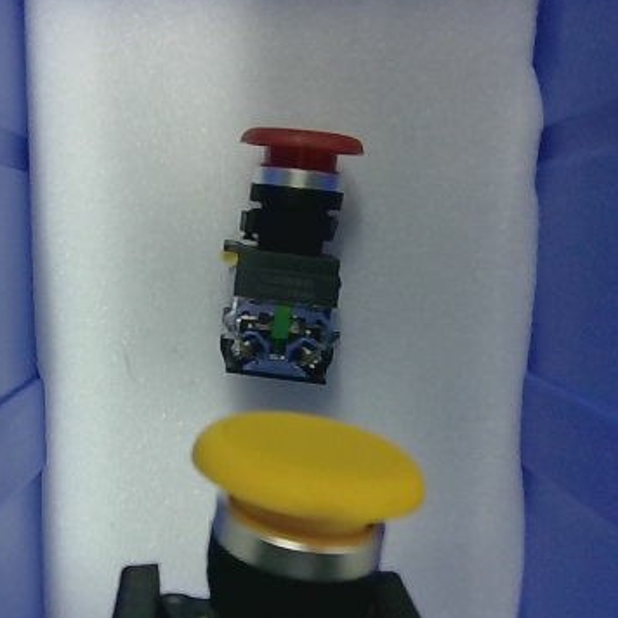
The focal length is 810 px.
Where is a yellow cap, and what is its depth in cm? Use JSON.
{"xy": [322, 474], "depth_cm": 14.1}
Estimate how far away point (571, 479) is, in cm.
24.4
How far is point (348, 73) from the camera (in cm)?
26.4
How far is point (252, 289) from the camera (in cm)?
25.1
